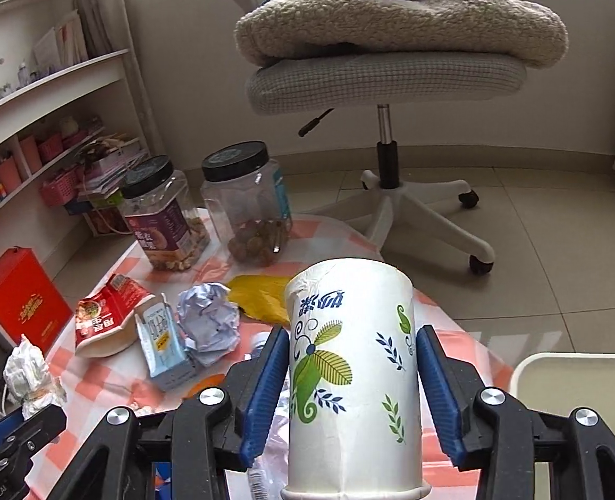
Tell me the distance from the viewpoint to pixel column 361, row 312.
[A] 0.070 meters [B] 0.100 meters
[B] 0.100 meters
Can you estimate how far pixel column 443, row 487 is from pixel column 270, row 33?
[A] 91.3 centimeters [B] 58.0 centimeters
[B] 58.0 centimeters
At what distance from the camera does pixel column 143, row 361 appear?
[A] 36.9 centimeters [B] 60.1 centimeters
[A] 36.9 centimeters
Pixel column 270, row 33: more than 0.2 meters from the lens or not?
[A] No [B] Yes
[B] Yes
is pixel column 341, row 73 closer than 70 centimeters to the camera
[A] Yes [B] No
[A] Yes
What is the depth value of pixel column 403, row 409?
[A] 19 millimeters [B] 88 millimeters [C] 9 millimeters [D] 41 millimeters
[B] 88 millimeters
